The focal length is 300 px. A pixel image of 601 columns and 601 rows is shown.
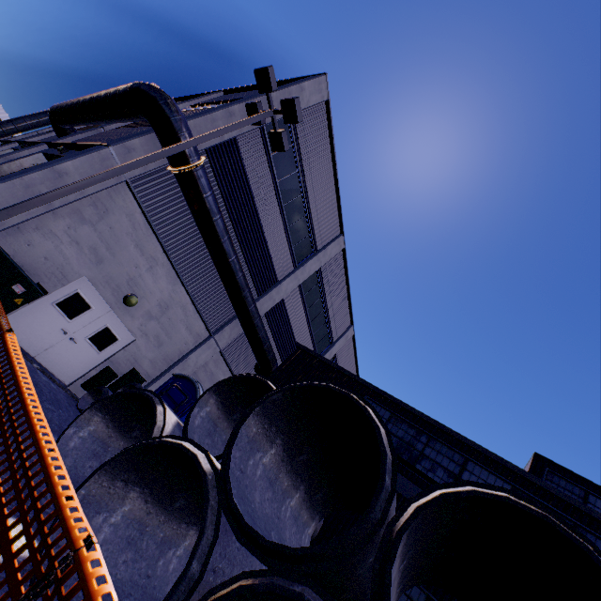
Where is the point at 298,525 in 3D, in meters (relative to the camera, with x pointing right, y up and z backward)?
(-0.05, -4.69, -6.27)

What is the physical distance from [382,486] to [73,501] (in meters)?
2.62

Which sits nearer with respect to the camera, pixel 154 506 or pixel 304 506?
pixel 154 506

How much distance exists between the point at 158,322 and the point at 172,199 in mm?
4653

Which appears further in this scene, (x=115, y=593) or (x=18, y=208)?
(x=18, y=208)

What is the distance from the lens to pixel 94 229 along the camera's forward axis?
30.0 feet

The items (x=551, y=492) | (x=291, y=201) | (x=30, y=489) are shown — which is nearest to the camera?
(x=30, y=489)

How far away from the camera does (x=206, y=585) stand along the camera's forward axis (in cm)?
293

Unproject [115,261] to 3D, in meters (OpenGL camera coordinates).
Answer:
(-6.08, 1.28, -9.84)

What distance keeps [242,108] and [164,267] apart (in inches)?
258

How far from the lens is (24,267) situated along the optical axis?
8242mm

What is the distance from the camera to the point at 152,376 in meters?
12.2

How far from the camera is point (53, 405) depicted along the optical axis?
783 cm

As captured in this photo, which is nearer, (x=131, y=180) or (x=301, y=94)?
(x=131, y=180)

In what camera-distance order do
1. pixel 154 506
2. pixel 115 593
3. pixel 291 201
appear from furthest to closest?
1. pixel 291 201
2. pixel 154 506
3. pixel 115 593

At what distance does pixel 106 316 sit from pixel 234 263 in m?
4.74

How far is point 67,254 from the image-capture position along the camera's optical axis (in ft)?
29.0

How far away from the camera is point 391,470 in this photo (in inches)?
128

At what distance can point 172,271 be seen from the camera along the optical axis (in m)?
11.4

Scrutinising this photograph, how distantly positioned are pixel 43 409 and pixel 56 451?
6.60m

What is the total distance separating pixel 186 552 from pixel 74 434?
3007 mm

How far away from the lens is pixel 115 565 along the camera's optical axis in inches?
159

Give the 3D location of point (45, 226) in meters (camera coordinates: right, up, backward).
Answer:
(-7.03, 2.03, -8.28)
